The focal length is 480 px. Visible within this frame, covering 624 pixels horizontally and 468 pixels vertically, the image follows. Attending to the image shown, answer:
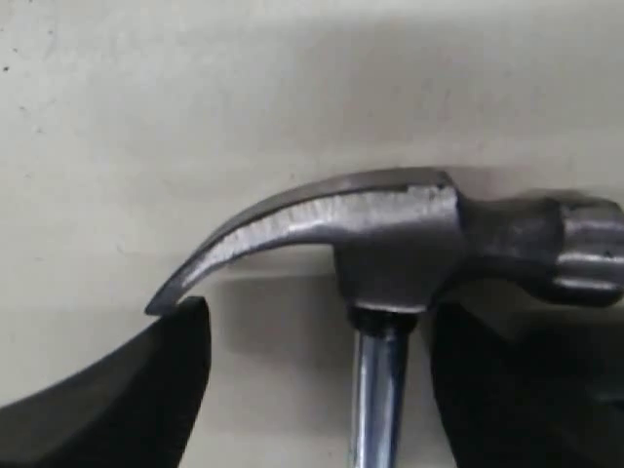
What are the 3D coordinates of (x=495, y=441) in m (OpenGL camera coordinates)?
(0.032, -0.040, -0.085)

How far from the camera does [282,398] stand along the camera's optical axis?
0.14 meters

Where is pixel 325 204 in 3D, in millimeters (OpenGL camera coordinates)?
(3, 2, -94)

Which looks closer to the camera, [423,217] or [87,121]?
[423,217]

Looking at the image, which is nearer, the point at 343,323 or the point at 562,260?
the point at 562,260

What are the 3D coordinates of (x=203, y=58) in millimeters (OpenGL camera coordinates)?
(-25, 37, -113)

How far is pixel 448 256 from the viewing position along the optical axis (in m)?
0.09

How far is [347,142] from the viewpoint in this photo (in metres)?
0.11

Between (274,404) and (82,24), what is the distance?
110 millimetres

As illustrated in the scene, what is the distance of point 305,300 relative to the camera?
0.409ft

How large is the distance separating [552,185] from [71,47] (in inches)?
4.63

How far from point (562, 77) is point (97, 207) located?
0.12 meters

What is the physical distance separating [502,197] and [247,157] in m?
0.06

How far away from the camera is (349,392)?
0.13 m

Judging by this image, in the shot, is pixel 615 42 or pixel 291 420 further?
pixel 291 420

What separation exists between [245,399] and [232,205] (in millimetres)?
57

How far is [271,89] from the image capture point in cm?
11.3

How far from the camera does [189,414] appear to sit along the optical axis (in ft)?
0.34

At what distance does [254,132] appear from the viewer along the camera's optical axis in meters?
0.12

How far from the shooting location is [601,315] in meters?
0.11

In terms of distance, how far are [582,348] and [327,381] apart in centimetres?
6.2
